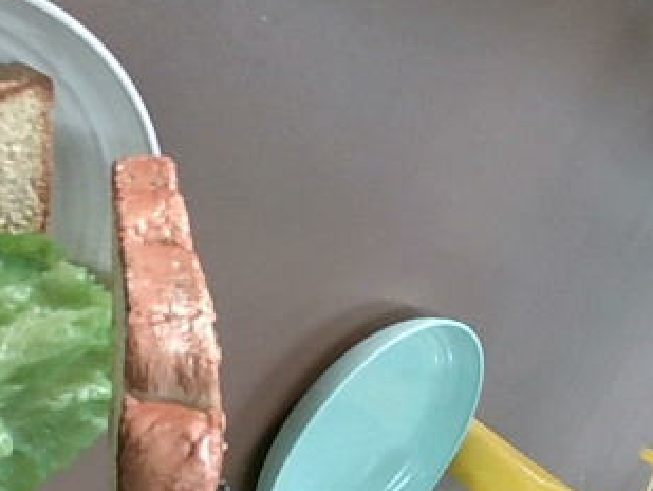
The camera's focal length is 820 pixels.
Operator: Where along the depth axis is the crust at (168, 403), counting from the camera?
Robot: approx. 13.0 centimetres
Operator: Say the depth of the point at (442, 301).
Robot: approx. 55.0 centimetres
Operator: Range to the point at (269, 151)?
Robot: approx. 36.8 centimetres
Operator: The point at (134, 346) and the point at (265, 371): which of them is farther from the lens?
Robot: the point at (265, 371)
Operator: Give me the range from the camera to the point at (214, 100).
Robot: approx. 33.2 centimetres
Operator: distance from camera to the point at (533, 170)?
Robot: approx. 55.6 centimetres
Operator: Range to the point at (75, 377)?
Robot: approx. 29.5 centimetres
